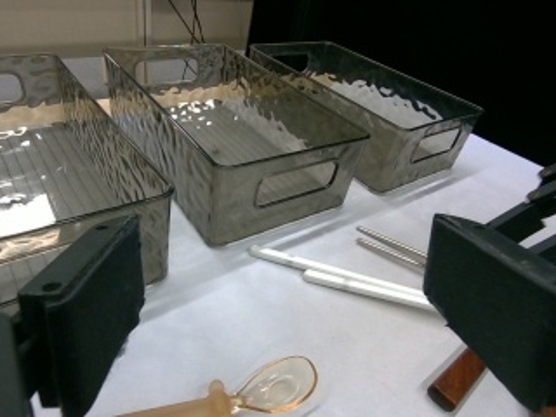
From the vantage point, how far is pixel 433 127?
383 millimetres

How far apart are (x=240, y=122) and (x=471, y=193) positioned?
28.4 centimetres

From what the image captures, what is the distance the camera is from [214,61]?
48.3cm

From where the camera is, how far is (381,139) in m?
0.38

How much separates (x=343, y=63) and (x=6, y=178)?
46.5cm

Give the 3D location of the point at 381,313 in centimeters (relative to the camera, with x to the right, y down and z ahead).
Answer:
(7.4, 7.6, 27.5)

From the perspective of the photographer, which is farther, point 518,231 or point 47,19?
point 47,19

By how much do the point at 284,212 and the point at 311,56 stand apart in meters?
0.35

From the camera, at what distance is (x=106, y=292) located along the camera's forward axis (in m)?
0.08

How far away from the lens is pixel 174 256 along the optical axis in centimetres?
28.2

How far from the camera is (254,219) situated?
0.30 m

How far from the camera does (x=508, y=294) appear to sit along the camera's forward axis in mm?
70

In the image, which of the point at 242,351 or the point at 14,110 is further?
the point at 14,110

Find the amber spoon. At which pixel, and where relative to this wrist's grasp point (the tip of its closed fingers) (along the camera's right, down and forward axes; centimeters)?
(270, 386), offset (-0.7, 9.5, 10.3)

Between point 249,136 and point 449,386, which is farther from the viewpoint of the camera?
point 249,136

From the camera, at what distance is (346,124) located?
1.141 ft

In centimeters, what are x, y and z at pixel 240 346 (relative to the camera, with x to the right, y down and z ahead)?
(-2.3, 8.6, 23.3)

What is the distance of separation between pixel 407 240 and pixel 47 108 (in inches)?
15.24
